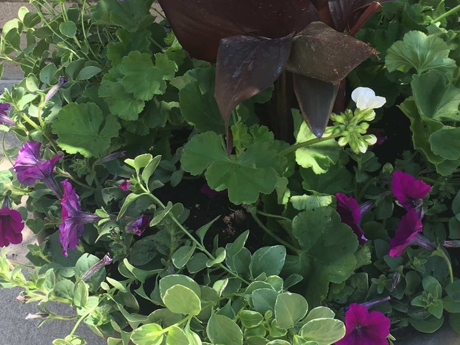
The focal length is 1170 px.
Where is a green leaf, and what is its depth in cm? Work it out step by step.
Location: (85, 130)
Edge pixels: (53, 121), (114, 138)
Size in the image = √((114 - 53)² + (138 - 121)²) = 63 px
Actual size ≈ 8.2 cm
Distance = focal length · actual size / size in the image = 1170 · 8.2 / 63 = 152.3 cm
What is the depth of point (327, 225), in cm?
143.4
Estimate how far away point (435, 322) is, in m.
1.466
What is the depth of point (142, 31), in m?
1.619
